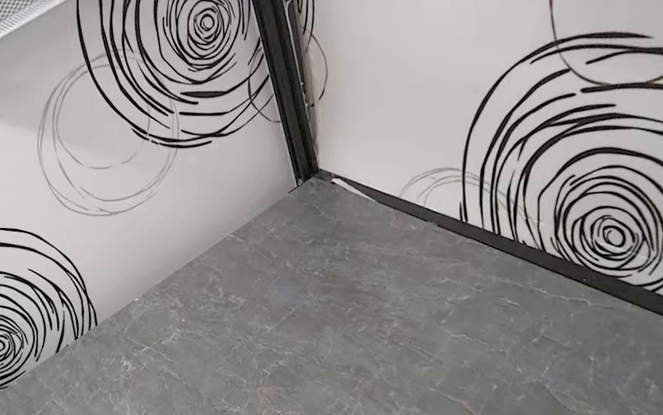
Question: What's the depth to the point at column 101, row 125 in metres?
Answer: 0.68 metres

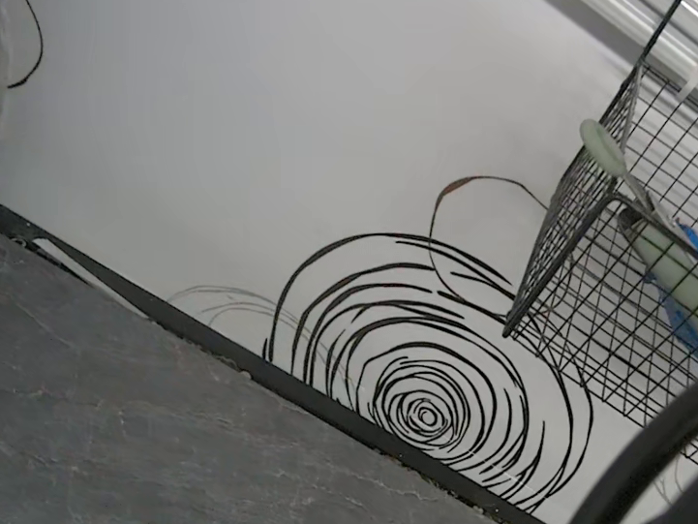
Question: What's the depth to the point at column 19, row 283 in metres?
Answer: 0.61 metres

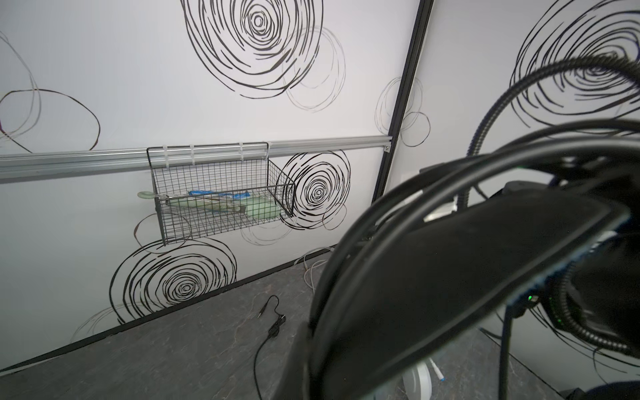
Question: What's the depth to the point at column 201, row 82 in metres?
Answer: 0.48 metres

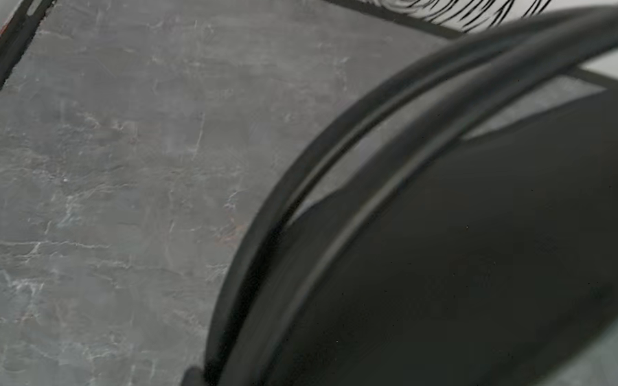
Question: What's the depth to the point at column 2, row 178 in metres?
Answer: 0.37 metres

